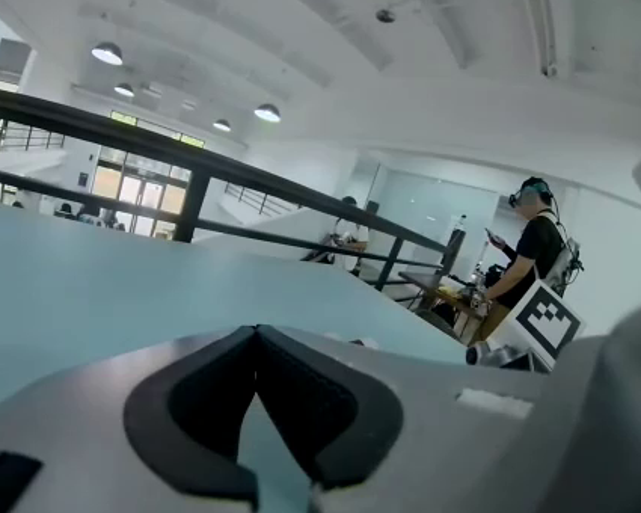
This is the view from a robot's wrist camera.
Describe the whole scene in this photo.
A black two-fingered gripper is held over a pale blue-green surface in a bright, white-walled indoor space. A dark railing runs across the view at a slant, with glass doors beyond it on the left. On the right, a person wearing a headset and a dark shirt stands by a table.

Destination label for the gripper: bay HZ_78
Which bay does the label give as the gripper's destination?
The label gives bay HZ_78.

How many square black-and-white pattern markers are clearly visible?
There is one square pattern marker.

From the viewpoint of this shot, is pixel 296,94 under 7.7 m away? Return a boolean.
True

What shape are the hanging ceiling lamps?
Rounded, like domes.

